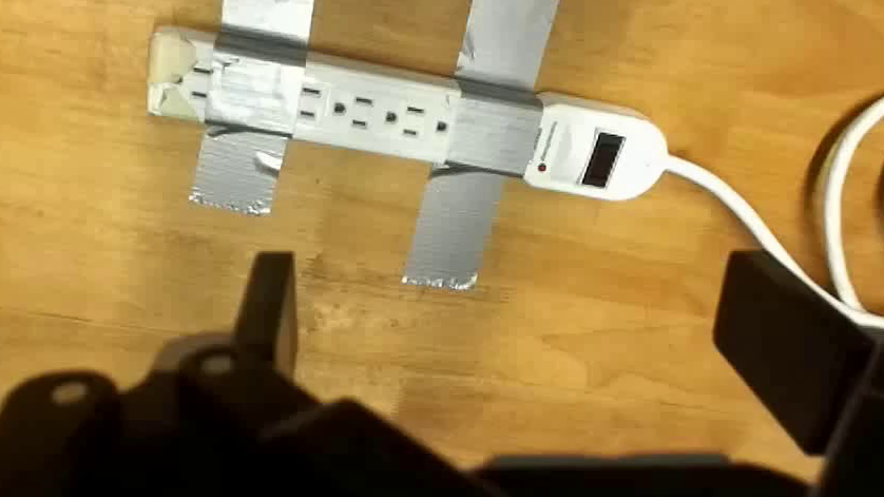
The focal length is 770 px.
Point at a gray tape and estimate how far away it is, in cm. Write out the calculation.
Pixel: (463, 191)
Endpoints: (418, 220), (486, 238)
Span in the image = sqrt((486 - 418)^2 + (238 - 220)^2) = 70 px
Real span ≈ 4.6 cm
Depth = focal length * real span / span in the image = 770 * 4.6 / 70 = 50.6 cm
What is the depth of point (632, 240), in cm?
50.0
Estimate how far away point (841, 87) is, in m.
0.46
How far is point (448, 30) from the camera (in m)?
0.43
